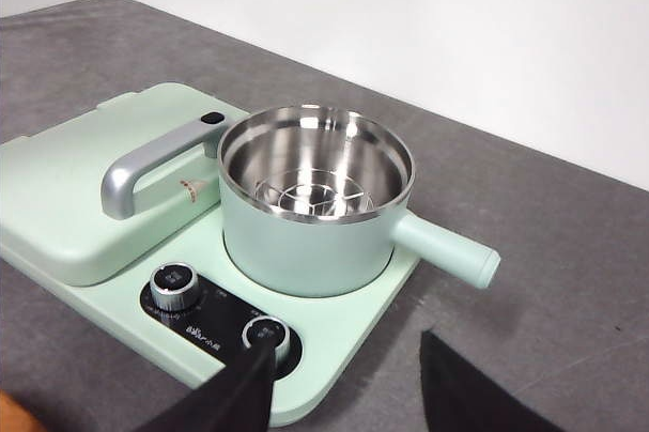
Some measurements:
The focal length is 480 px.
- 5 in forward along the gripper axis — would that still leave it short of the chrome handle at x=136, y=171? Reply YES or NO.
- YES
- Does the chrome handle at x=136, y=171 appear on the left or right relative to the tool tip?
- Left
